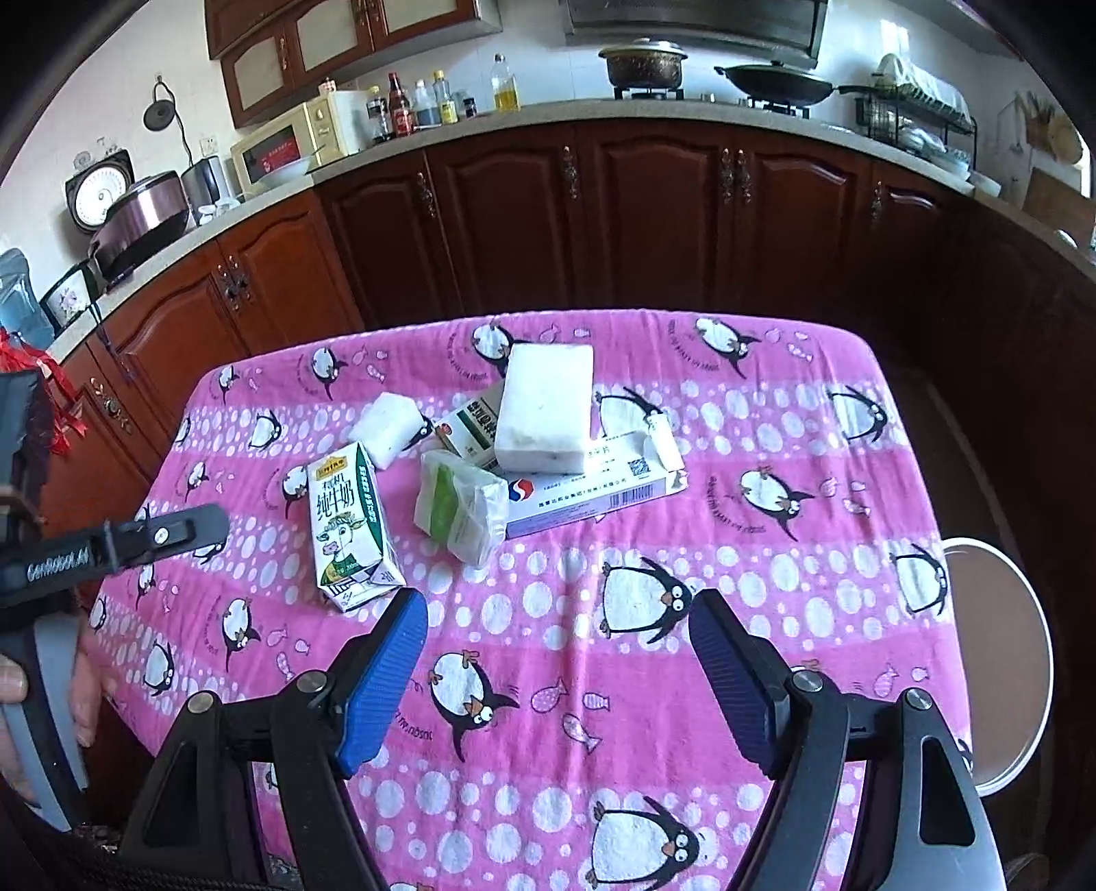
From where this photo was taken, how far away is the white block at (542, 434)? 10.1 inches or so.
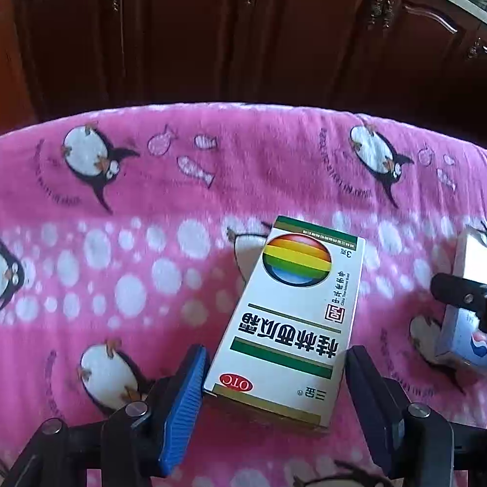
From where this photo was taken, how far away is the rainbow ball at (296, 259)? 5.4 inches or so.
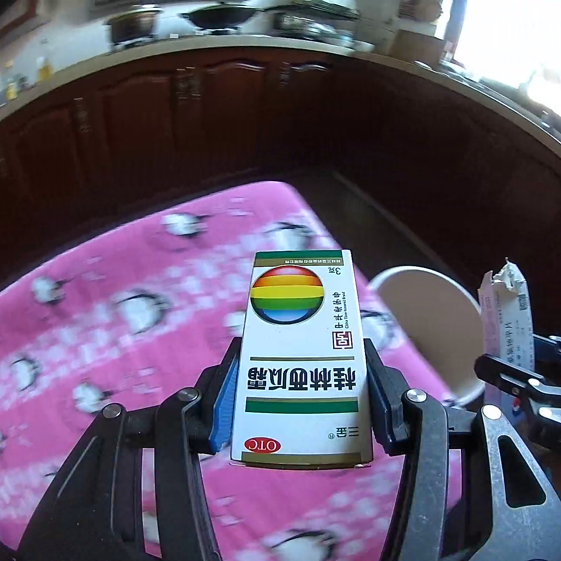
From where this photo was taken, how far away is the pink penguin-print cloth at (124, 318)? 9.4 inches or so.
